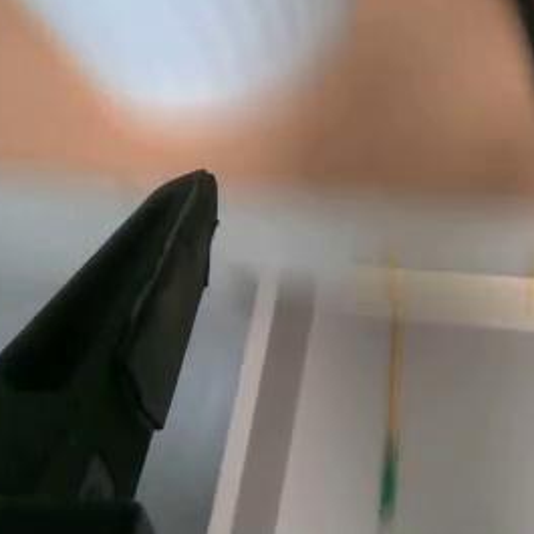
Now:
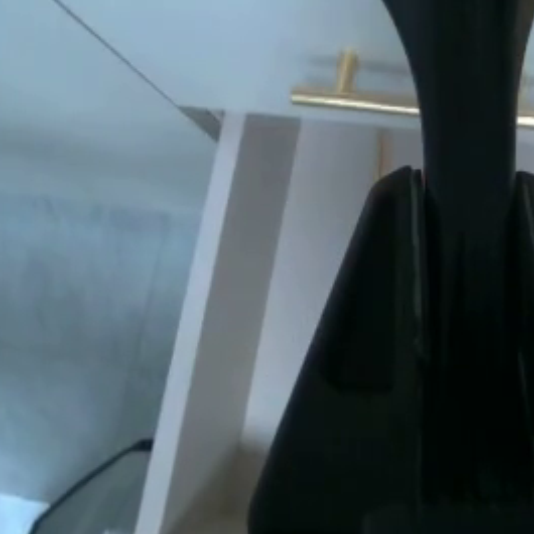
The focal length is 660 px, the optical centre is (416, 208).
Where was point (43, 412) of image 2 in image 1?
out of view
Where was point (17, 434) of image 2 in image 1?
out of view
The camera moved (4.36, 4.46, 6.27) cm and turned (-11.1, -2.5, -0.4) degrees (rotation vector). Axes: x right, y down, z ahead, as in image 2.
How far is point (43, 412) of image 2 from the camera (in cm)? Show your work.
Same point in image 1: out of view, so can't triangulate
Depth by eye: about 103.7 cm
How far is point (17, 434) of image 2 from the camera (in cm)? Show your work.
Same point in image 1: out of view, so can't triangulate
Depth by eye: about 103.4 cm
